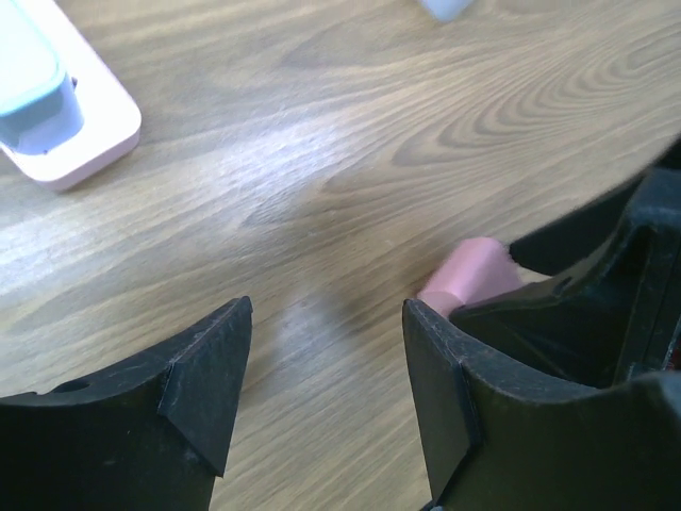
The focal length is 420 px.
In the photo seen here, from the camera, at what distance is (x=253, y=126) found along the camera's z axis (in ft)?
0.651

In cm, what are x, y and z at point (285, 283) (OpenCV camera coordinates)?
(-2.8, 1.1, 20.3)

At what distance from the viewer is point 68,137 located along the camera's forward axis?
14.2cm

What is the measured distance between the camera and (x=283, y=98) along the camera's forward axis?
0.205m

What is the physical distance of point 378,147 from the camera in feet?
0.745

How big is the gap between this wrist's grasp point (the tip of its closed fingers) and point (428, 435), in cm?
5.7

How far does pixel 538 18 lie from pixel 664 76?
0.149 metres

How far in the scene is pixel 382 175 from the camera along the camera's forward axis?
0.228m

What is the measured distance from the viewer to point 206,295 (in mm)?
187

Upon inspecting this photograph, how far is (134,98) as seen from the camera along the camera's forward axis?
0.580 feet

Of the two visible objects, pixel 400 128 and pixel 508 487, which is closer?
pixel 508 487

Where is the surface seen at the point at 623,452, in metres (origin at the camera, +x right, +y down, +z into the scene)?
(0.026, 0.018, 0.038)

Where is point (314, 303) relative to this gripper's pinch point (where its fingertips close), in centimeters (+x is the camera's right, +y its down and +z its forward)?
(-0.9, 0.5, 5.9)

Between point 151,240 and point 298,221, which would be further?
point 298,221

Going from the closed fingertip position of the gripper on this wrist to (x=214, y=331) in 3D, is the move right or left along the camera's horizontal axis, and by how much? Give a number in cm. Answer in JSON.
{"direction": "left", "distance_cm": 2.8}

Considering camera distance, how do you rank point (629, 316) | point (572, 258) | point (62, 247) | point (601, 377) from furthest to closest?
1. point (572, 258)
2. point (62, 247)
3. point (601, 377)
4. point (629, 316)

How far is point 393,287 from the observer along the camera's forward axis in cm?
22.8

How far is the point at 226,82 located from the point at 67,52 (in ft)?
0.215

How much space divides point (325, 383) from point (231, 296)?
0.065m

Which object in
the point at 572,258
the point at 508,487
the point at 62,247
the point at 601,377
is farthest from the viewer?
the point at 572,258

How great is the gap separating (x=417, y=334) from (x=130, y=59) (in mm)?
166

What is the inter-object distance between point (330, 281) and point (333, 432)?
0.077 m

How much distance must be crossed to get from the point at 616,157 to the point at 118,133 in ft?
1.105

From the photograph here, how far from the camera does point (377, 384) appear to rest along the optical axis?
22.3cm

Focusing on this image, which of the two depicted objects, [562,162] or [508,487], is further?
[562,162]

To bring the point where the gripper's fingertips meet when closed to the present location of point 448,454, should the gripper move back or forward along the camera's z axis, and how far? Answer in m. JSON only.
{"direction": "back", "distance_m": 0.062}

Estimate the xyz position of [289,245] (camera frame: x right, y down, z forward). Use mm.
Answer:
(-26, -8, 204)
